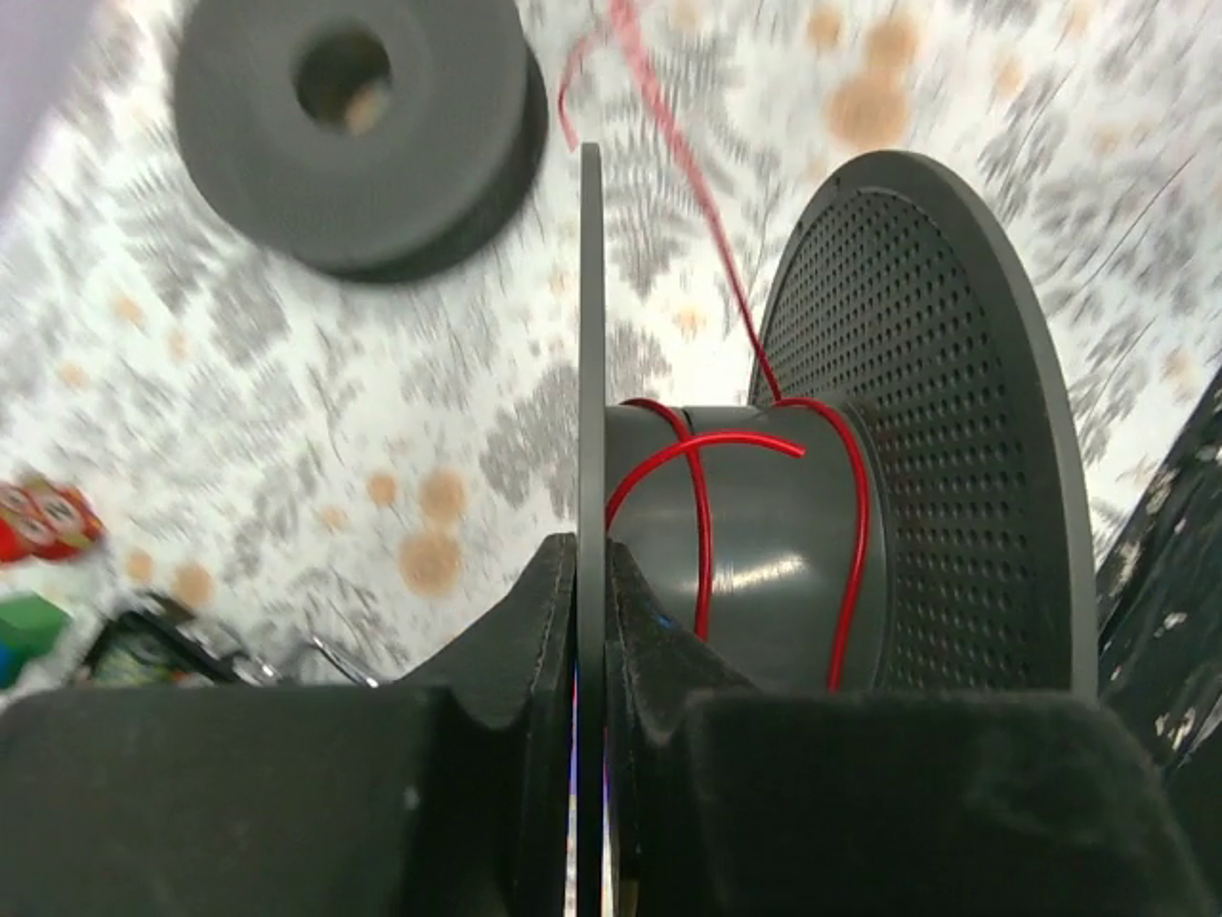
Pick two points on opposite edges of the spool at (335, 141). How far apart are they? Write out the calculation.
True size ≈ 20.0 cm
Edges: (180, 141), (543, 141)
Size in the image = 543 - 180 = 363 px
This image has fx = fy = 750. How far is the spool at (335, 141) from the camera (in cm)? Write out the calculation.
Distance = focal length · true size / size in the image = 750 · 20.0 / 363 = 41.3 cm
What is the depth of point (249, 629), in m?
0.473
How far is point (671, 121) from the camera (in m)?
0.438
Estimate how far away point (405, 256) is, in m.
0.400
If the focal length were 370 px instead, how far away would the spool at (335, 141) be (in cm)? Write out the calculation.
Distance = focal length · true size / size in the image = 370 · 20.0 / 363 = 20.4 cm
